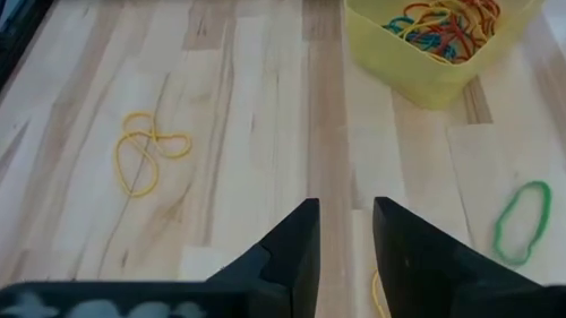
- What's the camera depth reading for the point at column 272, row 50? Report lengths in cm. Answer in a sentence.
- The point at column 272, row 50 sits about 39 centimetres away.
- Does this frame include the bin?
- Yep.
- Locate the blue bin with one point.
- I can't answer that: there isn't a blue bin in the photo.
